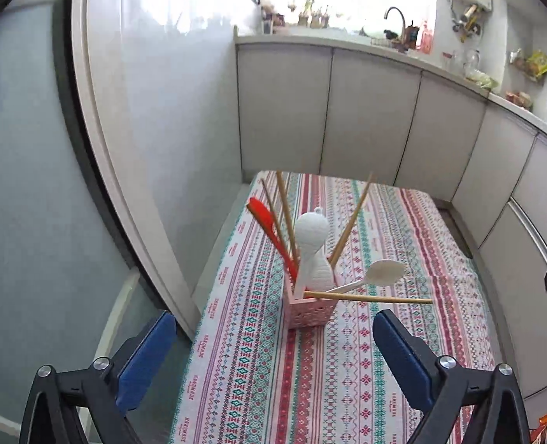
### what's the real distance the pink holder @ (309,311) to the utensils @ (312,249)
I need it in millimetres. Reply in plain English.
It's about 94 millimetres.

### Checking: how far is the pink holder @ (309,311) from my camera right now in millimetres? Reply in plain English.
The depth is 328 millimetres.

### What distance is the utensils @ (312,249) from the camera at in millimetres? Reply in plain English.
Close to 316 millimetres.

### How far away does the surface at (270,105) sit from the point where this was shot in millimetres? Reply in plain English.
About 998 millimetres.

